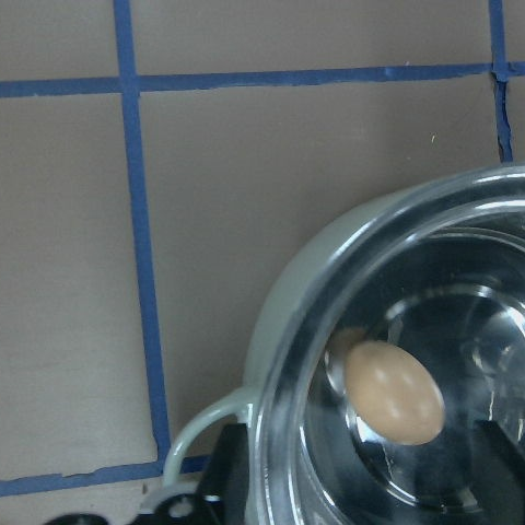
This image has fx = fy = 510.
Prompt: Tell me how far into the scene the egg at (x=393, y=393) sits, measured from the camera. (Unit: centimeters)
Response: 25.8 centimeters

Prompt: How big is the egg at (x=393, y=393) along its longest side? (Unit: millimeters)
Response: 62 millimeters

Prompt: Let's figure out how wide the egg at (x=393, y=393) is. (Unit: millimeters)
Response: 43 millimeters

